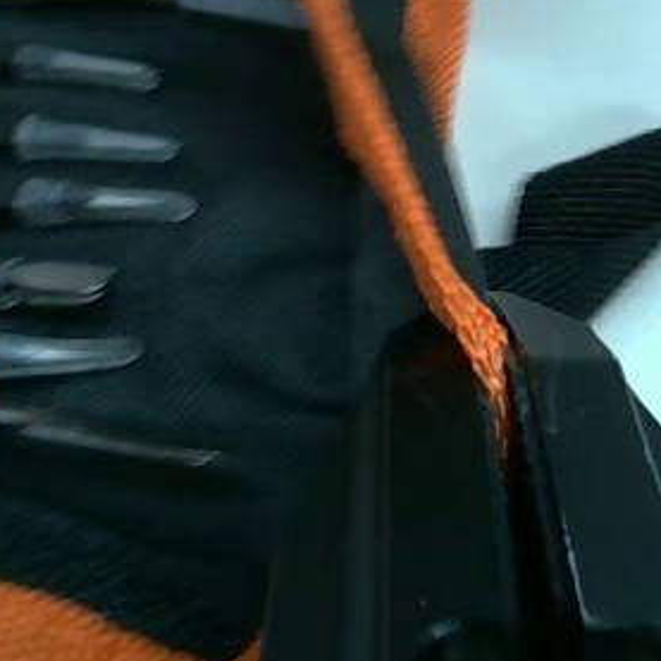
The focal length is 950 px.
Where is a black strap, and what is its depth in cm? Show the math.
Position in the image: (614, 199)
Edge pixels: (558, 165), (653, 252)
Span in the image = √((653 - 558)² + (252 - 165)²) = 129 px
Actual span ≈ 1.8 cm
Depth = focal length · actual span / span in the image = 950 · 1.8 / 129 = 13.3 cm
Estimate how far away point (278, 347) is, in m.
0.124
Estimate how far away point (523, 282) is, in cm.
12.0
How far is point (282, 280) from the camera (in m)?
0.130
